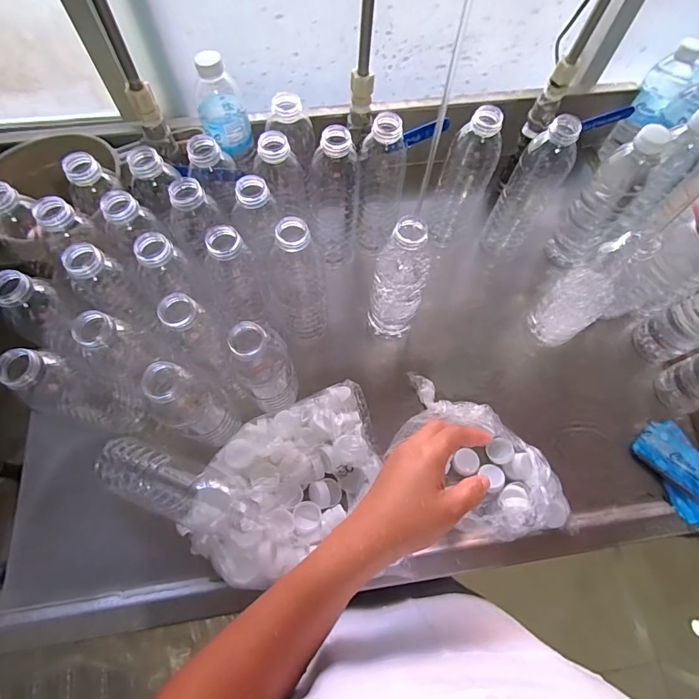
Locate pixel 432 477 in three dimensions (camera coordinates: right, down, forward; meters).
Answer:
(0.062, 0.096, 0.312)

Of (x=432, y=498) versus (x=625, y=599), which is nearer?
(x=432, y=498)

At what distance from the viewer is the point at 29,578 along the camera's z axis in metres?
0.455

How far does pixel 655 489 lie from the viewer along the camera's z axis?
19.73 inches

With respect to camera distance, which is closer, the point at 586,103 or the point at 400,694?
the point at 400,694

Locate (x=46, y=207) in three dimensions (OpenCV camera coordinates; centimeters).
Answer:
(-28.8, -13.5, 39.4)

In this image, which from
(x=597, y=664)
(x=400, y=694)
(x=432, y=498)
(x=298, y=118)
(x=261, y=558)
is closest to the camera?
(x=400, y=694)

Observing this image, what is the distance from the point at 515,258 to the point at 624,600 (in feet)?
4.089

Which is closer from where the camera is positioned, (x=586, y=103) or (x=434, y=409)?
(x=434, y=409)

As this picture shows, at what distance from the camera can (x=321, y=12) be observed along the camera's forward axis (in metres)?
0.558

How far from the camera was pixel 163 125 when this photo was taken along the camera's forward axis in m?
0.489

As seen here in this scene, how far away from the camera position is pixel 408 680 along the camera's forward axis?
25.5cm

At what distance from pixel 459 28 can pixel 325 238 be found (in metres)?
0.360

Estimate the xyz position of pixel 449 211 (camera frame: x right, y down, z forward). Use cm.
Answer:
(14.6, -20.1, 60.6)

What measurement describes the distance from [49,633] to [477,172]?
69.5 centimetres

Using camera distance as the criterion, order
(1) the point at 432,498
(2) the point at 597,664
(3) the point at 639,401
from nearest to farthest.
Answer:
(1) the point at 432,498 < (3) the point at 639,401 < (2) the point at 597,664

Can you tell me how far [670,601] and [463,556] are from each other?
1.235 metres

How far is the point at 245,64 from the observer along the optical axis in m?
0.610

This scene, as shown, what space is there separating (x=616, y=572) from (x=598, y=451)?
106.2cm

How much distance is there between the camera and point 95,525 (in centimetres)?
51.8

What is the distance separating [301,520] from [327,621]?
16.4cm

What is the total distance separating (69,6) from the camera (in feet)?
1.634

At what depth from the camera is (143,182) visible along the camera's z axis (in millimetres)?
435
